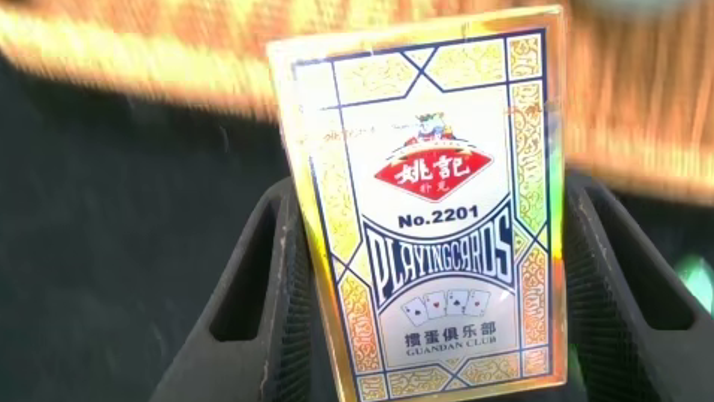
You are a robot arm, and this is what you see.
pixel <504, 118> or pixel <135, 62> farther away: pixel <135, 62>
pixel <368, 0> z-depth: 237 millimetres
d(pixel <504, 118>, pixel <421, 11>): 164 millimetres
pixel <656, 162> z distance from camera: 187 millimetres
Distance (pixel <641, 218>, pixel <135, 62>): 253 millimetres
